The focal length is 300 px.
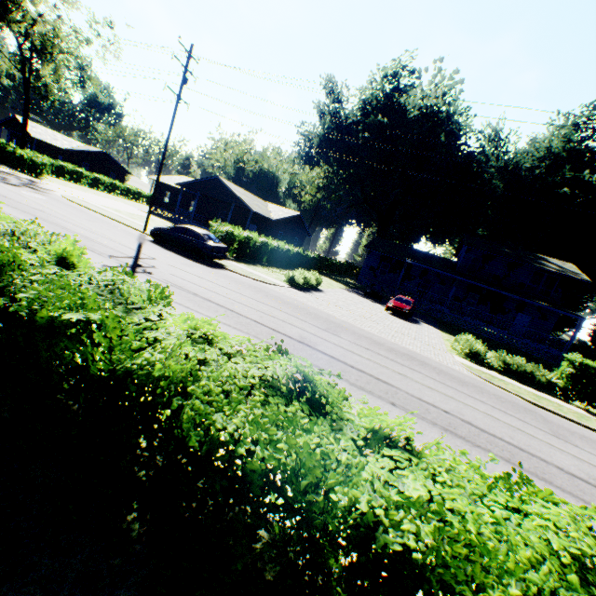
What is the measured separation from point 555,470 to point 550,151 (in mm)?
58338

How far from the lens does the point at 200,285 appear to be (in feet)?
39.1

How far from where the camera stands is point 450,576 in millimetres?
1616

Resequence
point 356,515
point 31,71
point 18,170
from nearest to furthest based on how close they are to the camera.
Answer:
1. point 356,515
2. point 18,170
3. point 31,71

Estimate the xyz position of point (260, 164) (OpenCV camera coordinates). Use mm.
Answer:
(-8250, -29233, 65188)

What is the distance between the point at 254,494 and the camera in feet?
5.96

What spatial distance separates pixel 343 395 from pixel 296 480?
0.98 meters

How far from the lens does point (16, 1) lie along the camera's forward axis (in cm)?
3130

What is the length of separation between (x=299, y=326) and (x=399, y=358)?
421 cm

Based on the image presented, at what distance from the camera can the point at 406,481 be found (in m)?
1.84

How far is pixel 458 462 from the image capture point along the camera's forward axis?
7.48 feet

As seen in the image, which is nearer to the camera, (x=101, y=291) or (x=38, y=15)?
(x=101, y=291)

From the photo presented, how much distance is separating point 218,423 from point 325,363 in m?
6.63

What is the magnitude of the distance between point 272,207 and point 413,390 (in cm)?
3500

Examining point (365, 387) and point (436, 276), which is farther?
point (436, 276)

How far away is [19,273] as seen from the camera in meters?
3.03

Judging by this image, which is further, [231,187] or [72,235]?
[231,187]

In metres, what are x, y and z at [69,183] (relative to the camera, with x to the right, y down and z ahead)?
(-31.02, -15.48, 40.44)

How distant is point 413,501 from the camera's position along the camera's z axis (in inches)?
63.3

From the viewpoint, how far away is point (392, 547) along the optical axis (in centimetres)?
150

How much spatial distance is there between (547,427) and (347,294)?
61.9 feet

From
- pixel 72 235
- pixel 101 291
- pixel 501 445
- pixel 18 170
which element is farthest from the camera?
pixel 18 170

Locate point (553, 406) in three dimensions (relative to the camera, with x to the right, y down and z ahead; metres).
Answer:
(10.74, 4.56, 12.52)
